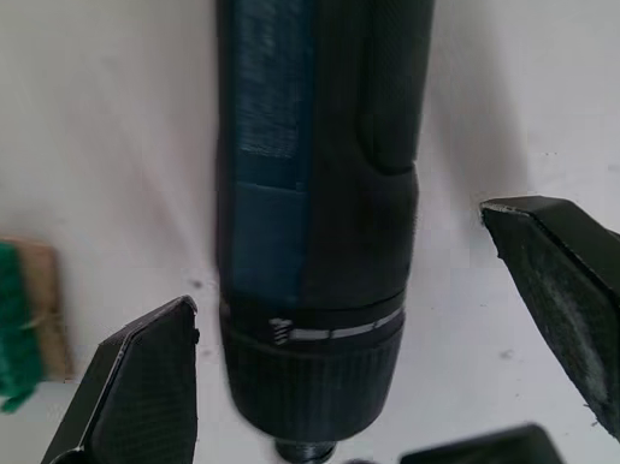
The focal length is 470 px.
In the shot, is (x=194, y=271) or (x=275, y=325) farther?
(x=194, y=271)

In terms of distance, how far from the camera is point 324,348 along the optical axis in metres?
0.090

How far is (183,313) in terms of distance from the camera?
0.102m

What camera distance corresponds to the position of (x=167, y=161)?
116mm

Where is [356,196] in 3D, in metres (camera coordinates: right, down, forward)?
(0.008, -0.006, 0.083)

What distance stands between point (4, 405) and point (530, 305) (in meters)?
0.146

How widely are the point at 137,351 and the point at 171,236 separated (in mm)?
48

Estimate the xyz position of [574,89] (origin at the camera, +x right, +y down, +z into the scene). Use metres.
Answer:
(0.057, -0.031, 0.103)

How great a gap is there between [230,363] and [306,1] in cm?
7.1

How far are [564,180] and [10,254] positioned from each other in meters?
0.142

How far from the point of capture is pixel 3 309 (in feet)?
0.408

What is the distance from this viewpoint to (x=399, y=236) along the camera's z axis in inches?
3.55

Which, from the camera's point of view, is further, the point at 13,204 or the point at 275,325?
the point at 13,204

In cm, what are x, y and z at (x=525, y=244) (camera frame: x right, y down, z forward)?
(3.9, 0.2, 8.6)

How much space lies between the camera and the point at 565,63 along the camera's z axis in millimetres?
101

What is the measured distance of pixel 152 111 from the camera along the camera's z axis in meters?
0.111

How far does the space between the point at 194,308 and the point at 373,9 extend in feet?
0.239

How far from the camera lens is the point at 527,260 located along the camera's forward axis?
87 mm

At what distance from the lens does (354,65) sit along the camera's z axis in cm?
7.6

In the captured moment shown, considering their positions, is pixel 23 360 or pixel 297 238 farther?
pixel 23 360

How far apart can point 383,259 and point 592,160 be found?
0.187 feet
